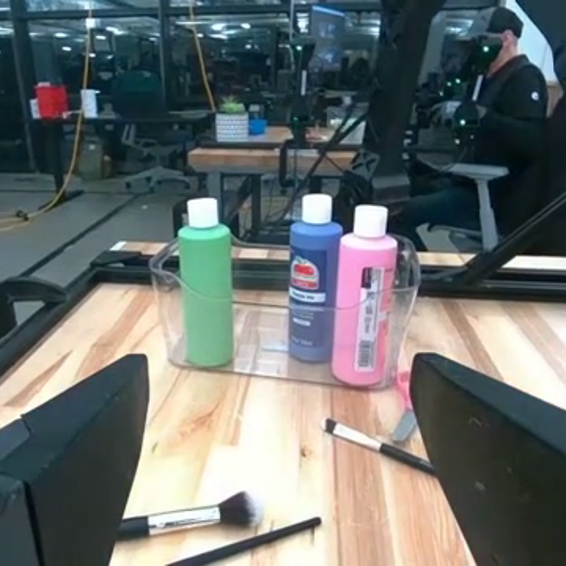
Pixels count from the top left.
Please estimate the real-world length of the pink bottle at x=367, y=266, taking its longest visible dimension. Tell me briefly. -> A ruler laid along the pink bottle at x=367, y=266 would read about 16.8 centimeters.
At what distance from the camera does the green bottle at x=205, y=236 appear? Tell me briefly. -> Looking through the camera, the green bottle at x=205, y=236 is about 45.8 centimeters away.
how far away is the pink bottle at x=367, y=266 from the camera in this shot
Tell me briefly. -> From the viewpoint of this photo, the pink bottle at x=367, y=266 is 43.6 centimeters away.
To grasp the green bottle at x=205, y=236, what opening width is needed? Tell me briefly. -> The breadth of the green bottle at x=205, y=236 is about 4.6 centimeters.
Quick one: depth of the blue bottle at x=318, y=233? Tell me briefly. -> The distance from the camera to the blue bottle at x=318, y=233 is 45.6 centimeters.
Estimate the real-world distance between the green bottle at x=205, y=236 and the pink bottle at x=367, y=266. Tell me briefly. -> The green bottle at x=205, y=236 and the pink bottle at x=367, y=266 are 14.4 centimeters apart.
